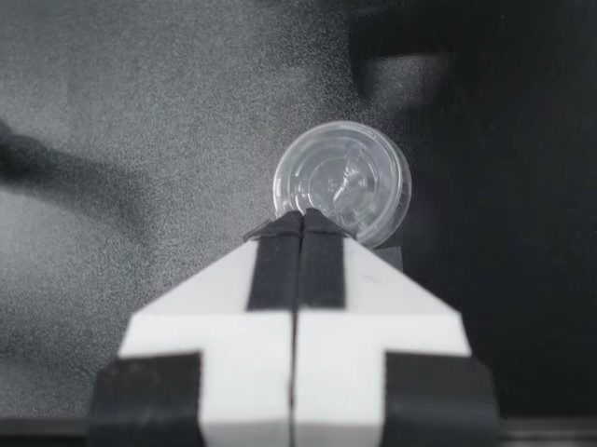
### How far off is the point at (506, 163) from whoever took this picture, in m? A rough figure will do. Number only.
0.21

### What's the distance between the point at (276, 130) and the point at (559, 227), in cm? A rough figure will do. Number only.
12

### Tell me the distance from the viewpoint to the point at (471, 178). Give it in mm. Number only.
216

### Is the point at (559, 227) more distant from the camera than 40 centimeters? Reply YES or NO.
NO.

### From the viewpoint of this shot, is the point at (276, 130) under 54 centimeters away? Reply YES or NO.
YES.

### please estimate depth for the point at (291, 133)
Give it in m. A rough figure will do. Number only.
0.25

